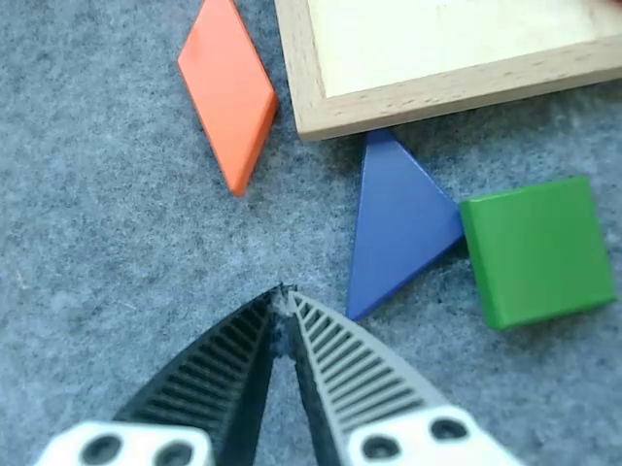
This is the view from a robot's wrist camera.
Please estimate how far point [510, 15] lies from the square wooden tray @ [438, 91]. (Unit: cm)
3.3

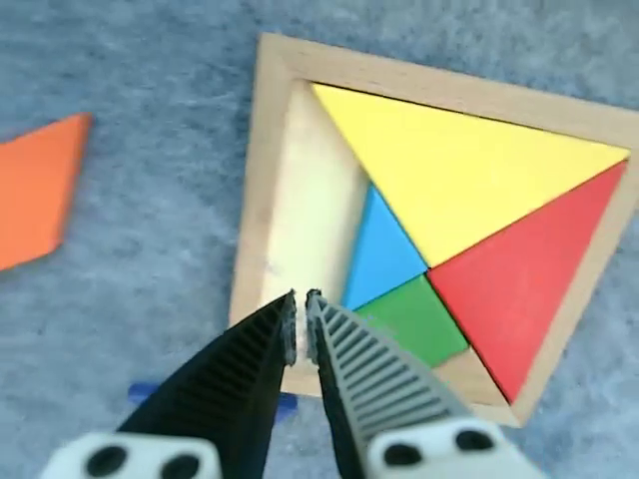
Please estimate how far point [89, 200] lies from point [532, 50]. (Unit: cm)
14.9

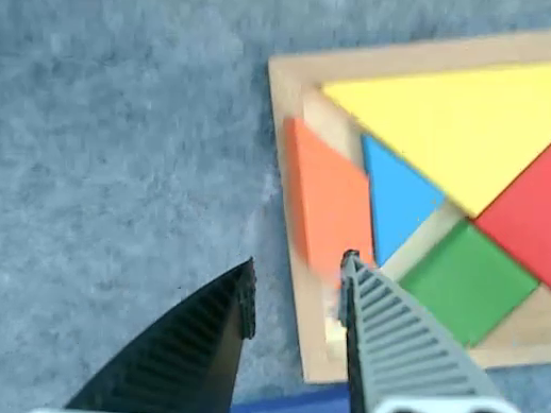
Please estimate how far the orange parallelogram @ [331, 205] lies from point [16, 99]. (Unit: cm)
11.1

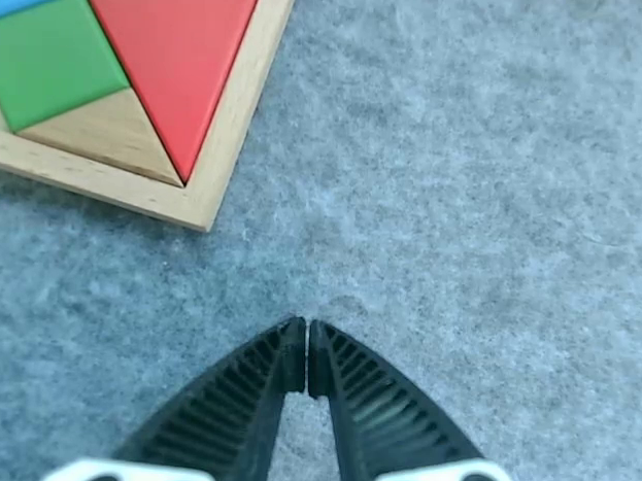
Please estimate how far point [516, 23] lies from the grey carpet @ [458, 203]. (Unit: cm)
7.6

